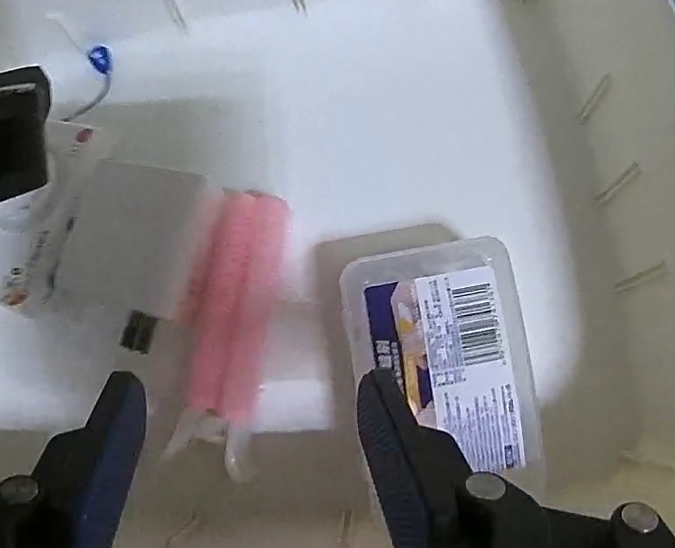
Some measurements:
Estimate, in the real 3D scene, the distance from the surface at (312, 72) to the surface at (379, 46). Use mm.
33

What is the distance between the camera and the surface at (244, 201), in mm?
194

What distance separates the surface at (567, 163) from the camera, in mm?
209

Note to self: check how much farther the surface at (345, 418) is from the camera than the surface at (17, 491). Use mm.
128

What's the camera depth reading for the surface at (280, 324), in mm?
205

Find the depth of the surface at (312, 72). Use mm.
228

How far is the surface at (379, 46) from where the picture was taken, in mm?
229

